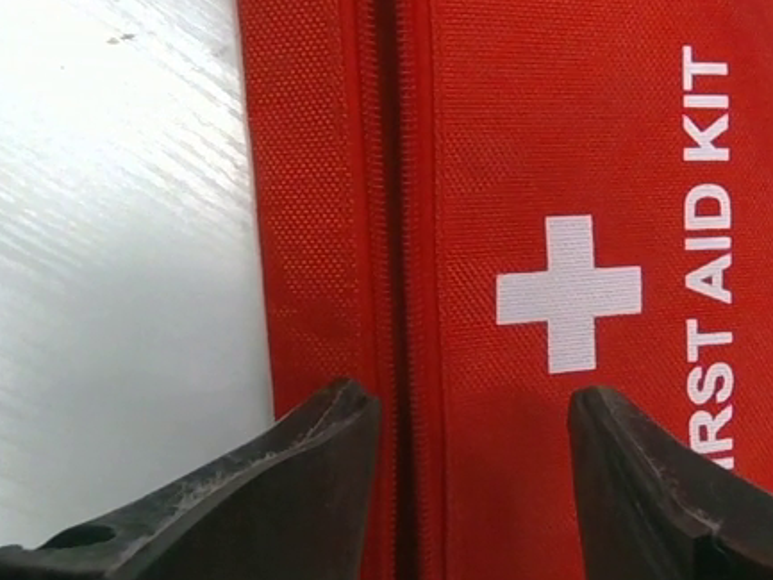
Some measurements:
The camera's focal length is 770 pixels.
1. How far is it, along the gripper's heading, from the fingertips to the red zippered pouch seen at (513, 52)? No need to be exact.
Roughly 7 cm.
